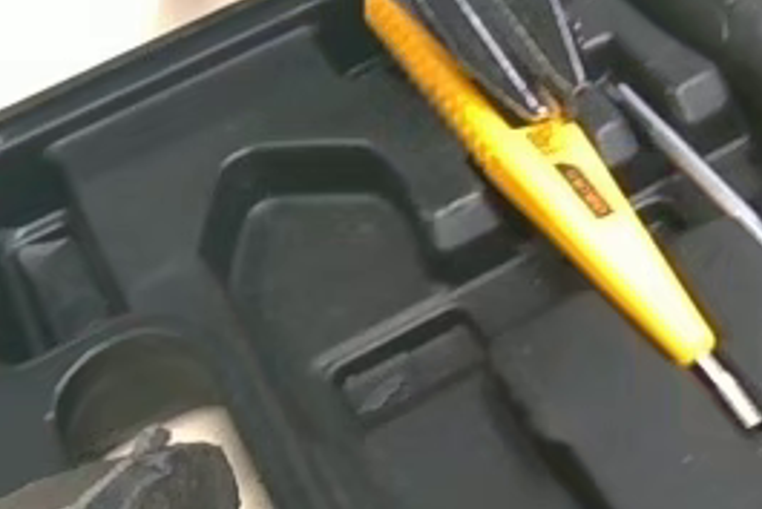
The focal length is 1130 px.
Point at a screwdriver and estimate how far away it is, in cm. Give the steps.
Location: (544, 165)
Edge pixels: (542, 231), (605, 168)
Apparent span = √((605 − 542)² + (231 − 168)²) = 89 px
Physical span ≈ 1.6 cm
Depth = focal length × physical span / apparent span = 1130 × 1.6 / 89 = 20.3 cm
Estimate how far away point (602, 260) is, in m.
0.186
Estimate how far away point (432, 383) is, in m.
0.192
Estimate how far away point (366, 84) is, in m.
0.222
